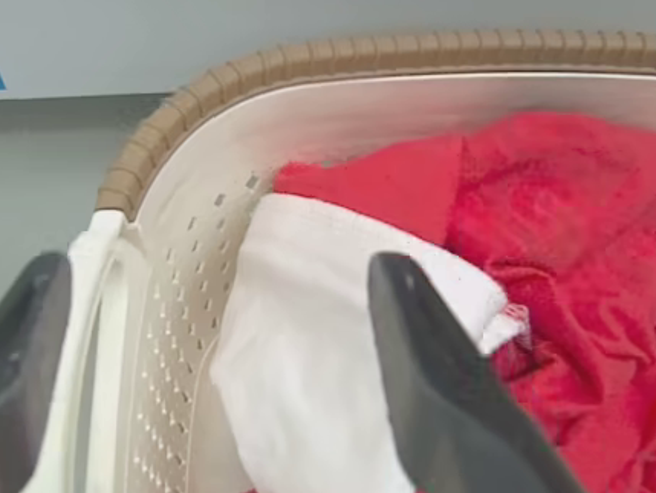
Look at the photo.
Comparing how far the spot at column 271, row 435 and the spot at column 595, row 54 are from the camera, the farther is the spot at column 595, row 54.
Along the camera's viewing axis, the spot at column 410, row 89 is 0.24 m out.
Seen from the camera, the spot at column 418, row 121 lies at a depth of 0.25 m.
